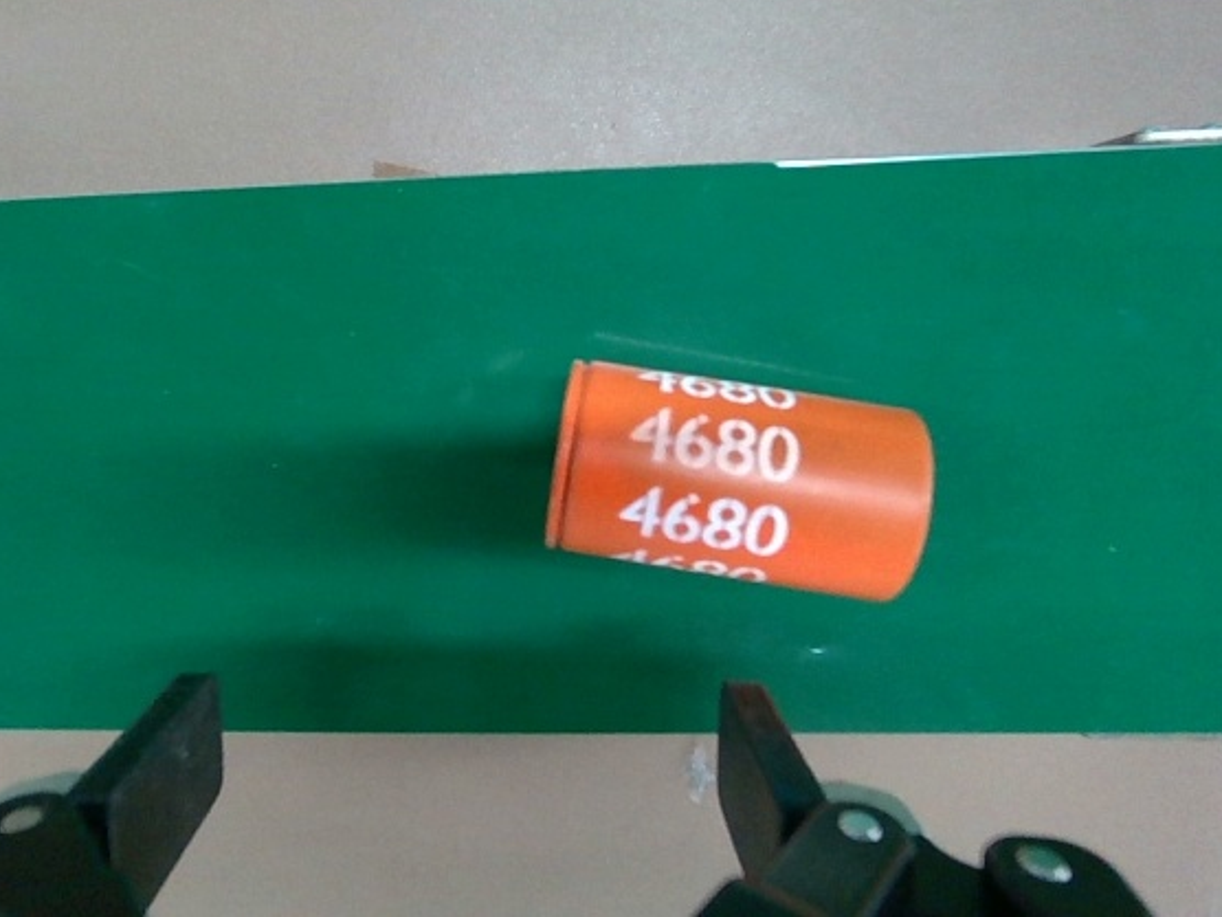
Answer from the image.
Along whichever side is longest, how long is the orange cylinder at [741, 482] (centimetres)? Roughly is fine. 8 centimetres.
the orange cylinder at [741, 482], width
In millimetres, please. 41 millimetres.
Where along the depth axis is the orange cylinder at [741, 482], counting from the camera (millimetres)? 176 millimetres.
